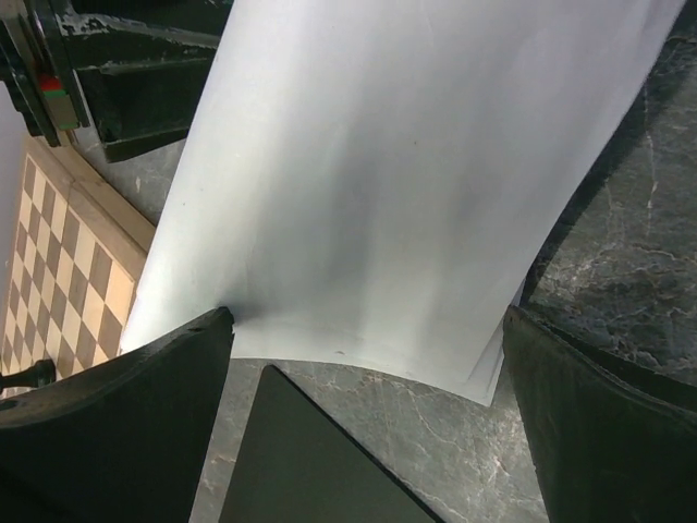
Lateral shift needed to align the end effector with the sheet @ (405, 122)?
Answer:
0.4 inches right
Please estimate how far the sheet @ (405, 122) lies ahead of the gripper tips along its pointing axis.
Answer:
Approximately 1.1 inches
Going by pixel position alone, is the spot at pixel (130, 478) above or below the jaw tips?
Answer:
Below
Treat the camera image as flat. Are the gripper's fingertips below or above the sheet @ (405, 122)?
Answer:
Below
